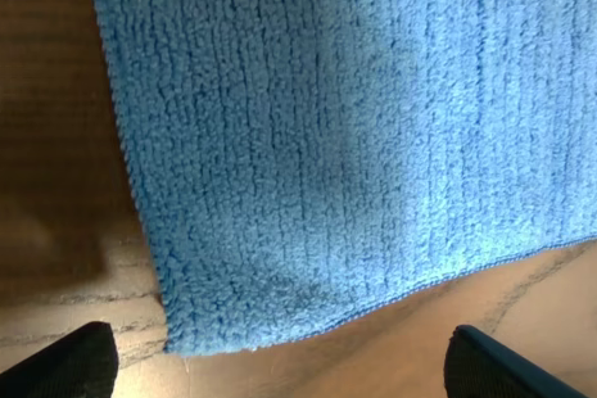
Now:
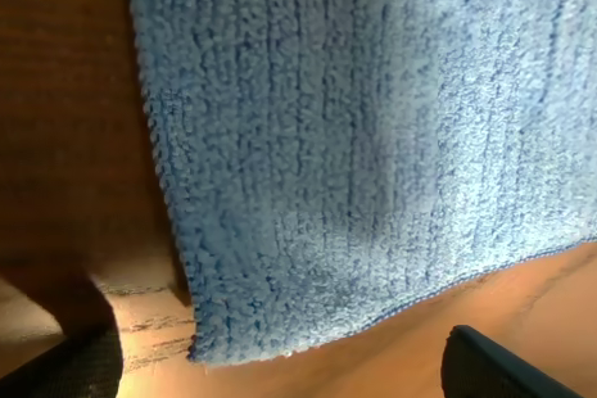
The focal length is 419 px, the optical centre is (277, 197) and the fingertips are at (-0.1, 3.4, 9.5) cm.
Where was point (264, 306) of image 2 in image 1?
[226, 304]
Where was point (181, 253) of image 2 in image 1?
[153, 260]
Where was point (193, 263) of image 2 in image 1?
[163, 268]
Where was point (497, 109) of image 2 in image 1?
[435, 132]
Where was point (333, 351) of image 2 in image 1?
[303, 352]
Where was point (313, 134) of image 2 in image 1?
[265, 160]
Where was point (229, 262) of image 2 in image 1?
[194, 268]
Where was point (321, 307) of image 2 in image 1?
[281, 308]
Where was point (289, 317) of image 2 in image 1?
[250, 315]
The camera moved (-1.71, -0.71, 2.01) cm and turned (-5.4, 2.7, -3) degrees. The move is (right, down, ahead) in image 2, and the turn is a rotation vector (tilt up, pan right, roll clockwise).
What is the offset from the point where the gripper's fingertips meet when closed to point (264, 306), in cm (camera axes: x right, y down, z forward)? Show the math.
In image 1: (226, 304)
Lens distortion: small
Without the rotation = (226, 304) rotated by (5.4, -2.7, 3) degrees = (203, 260)
Shift in x = 203 - 264 = -61 px
Pixels from centre = 203 - 277 = -74 px
Depth = (focal length * move right - pixels from centre * move ahead) / shift = (419 * (-1.71) - (-74) * 2.01) / (-61) = (-716.49 - (-148.74)) / (-61) = -567.75 / (-61) = 9.3 cm
Right of the camera = (x - centre x) * depth / focal length = (264 - 277) * 9.3 / 419 = -0.3 cm
Down from the camera = (y - centre y) * depth / focal length = (306 - 197) * 9.3 / 419 = 2.4 cm
Offset = (right, down, depth) - fingertips = (-0.3, 2.4, 9.3) - (-0.1, 3.4, 9.5) = (-0.2, -1.0, -0.2) cm
Between the fingers? yes
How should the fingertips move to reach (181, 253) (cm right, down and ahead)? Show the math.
In image 1: (153, 260)
Lens distortion: small
Without the rotation = (153, 260) rotated by (5.4, -2.7, 3) degrees = (130, 214)
Shift in x = 130 - 181 = -51 px
Pixels from centre = 130 - 277 = -147 px
Depth = (focal length * move right - pixels from centre * move ahead) / shift = (419 * (-1.71) - (-147) * 2.01) / (-51) = (-716.49 - (-295.47)) / (-51) = -421.02 / (-51) = 8.3 cm
Right of the camera = (x - centre x) * depth / focal length = (181 - 277) * 8.3 / 419 = -1.9 cm
Down from the camera = (y - centre y) * depth / focal length = (253 - 197) * 8.3 / 419 = 1.1 cm
Offset = (right, down, depth) - fingertips = (-1.9, 1.1, 8.3) - (-0.1, 3.4, 9.5) = (-1.8, -2.3, -1.2) cm
Between the fingers? no
